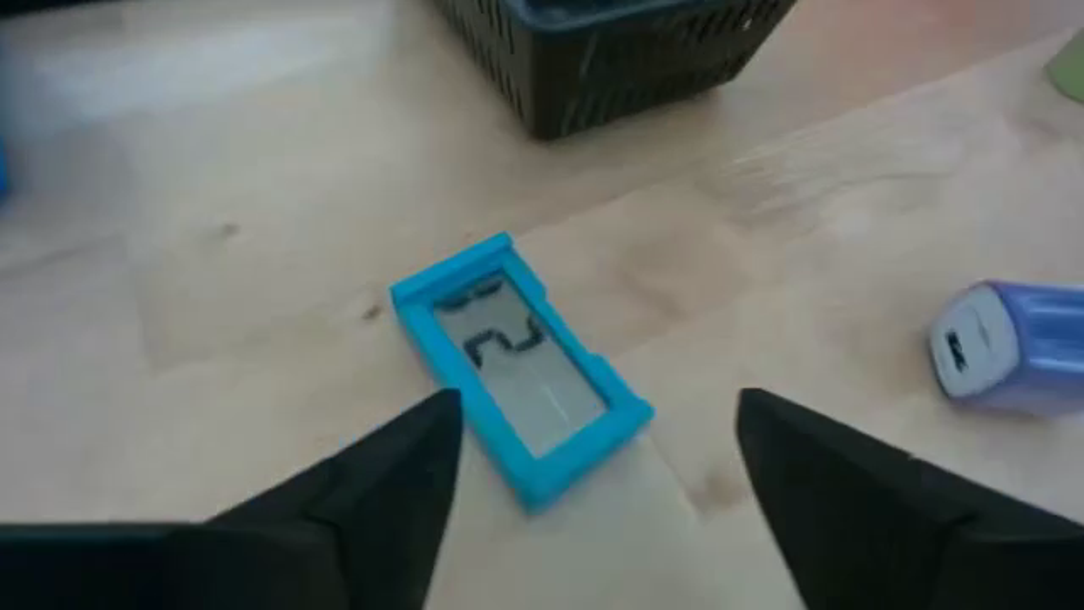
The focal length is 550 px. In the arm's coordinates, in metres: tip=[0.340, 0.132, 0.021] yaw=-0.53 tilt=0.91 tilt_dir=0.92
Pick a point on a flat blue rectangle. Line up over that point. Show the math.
Flat blue rectangle: pixel (515, 366)
Going straight down, the gripper lands at: (583, 429)
Error right in the picture ≈ -0.015 m
Error up in the picture ≈ 0.016 m
Picture right, in the arm's axes = (cos(yaw), sin(yaw)) = (cos(-0.53), sin(-0.53)) = (0.863, -0.506)
Picture up, in the arm's axes = (-sin(yaw), cos(yaw)) = (0.506, 0.863)
Move = error right × picture right + error up × picture up = -0.015 × (0.863, -0.506) + 0.016 × (0.506, 0.863) = (-0.005, 0.021) m
New position = tip + move = (0.340, 0.132) + (-0.005, 0.021) = (0.335, 0.153) m
Length of the move = √((-0.005)² + 0.021²) = 0.022 m
Already lined up (within 0.02 m)? 0.022 ≥ 0.02, so no
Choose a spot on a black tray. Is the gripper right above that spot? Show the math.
Black tray: pixel (612, 61)
Going straight down, the gripper lands at: (583, 429)
Error right in the picture ≈ 0.008 m
Error up in the picture ≈ 0.102 m
Picture right, in the arm's axes = (cos(yaw), sin(yaw)) = (cos(-0.53), sin(-0.53)) = (0.863, -0.506)
Picture up, in the arm's axes = (-sin(yaw), cos(yaw)) = (0.506, 0.863)
Move = error right × picture right + error up × picture up = 0.008 × (0.863, -0.506) + 0.102 × (0.506, 0.863) = (0.059, 0.084) m
New position = tip + move = (0.340, 0.132) + (0.059, 0.084) = (0.399, 0.216) m
Length of the move = √(0.059² + 0.084²) = 0.103 m
Lined up (within 0.02 m)? 0.103 ≥ 0.02, so no
